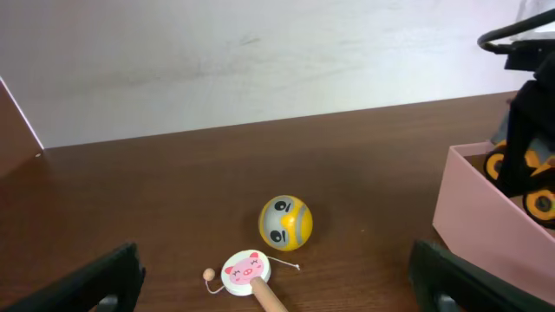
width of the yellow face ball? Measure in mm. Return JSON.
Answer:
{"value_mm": 56}
